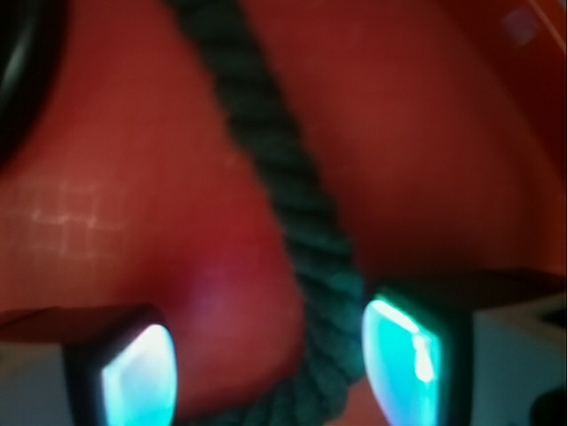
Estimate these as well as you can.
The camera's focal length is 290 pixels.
### Could you estimate how far the surface at (411, 42) is from the camera?
Options: 7.4 cm | 4.8 cm
7.4 cm

### Work out how far the surface at (71, 185) is from the surface at (390, 168).
Options: 4.8 cm | 16.3 cm | 8.8 cm
8.8 cm

### Distance of the surface at (207, 240) relative to the surface at (44, 251)?
Options: 7.7 cm | 3.2 cm | 5.0 cm | 2.0 cm
5.0 cm

### Estimate the camera's range to the surface at (44, 251).
Options: 4.1 cm | 31.2 cm | 8.0 cm | 15.8 cm
8.0 cm

